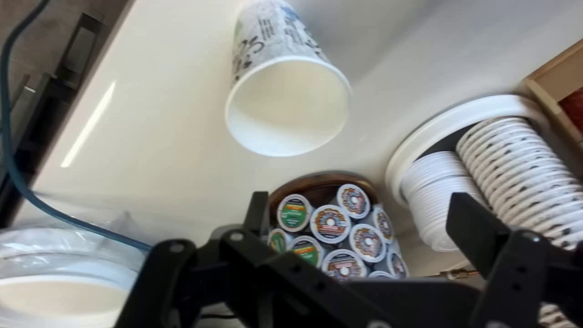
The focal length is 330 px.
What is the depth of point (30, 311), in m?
0.495
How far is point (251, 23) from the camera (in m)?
0.250
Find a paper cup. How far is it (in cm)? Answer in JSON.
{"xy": [287, 106], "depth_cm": 26.8}
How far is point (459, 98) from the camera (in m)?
0.415
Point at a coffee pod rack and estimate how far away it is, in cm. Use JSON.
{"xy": [337, 227], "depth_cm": 41.4}
